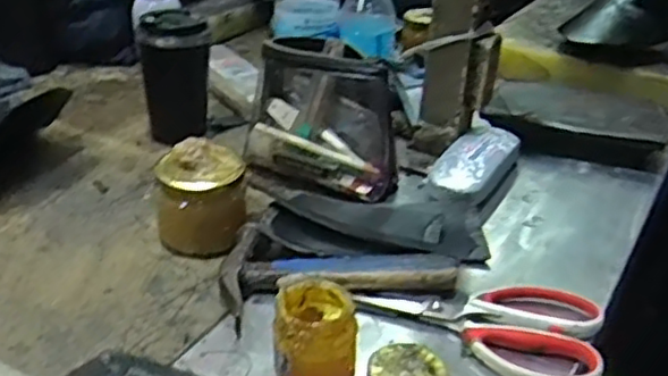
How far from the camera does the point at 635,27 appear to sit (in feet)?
3.530

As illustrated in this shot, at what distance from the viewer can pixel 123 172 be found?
83.9cm

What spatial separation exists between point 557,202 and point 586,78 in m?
0.319

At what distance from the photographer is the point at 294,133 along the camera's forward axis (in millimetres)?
818

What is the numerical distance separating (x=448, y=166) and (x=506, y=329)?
0.235 metres

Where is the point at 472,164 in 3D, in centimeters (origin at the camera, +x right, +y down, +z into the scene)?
(14.3, -2.5, 78.3)

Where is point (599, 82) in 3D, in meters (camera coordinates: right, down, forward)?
(0.363, -0.144, 1.036)

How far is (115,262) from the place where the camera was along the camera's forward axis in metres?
0.690

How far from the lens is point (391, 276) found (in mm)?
640

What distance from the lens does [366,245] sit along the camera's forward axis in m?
0.686

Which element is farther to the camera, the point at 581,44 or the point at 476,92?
the point at 581,44

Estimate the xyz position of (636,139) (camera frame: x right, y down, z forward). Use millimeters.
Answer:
(343, -55, 861)

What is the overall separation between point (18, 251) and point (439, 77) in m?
0.467

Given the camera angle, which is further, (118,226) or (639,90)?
(639,90)

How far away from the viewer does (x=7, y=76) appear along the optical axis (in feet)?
3.415

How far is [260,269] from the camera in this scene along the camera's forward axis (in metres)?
0.649

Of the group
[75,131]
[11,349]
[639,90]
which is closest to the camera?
[11,349]

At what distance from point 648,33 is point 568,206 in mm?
426

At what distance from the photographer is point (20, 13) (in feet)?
3.561

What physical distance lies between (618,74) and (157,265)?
679 millimetres

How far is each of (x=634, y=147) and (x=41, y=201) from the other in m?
0.657

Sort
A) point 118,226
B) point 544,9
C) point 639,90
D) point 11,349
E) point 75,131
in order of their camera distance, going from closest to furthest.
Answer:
point 11,349
point 118,226
point 75,131
point 639,90
point 544,9

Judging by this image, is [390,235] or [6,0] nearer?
[390,235]
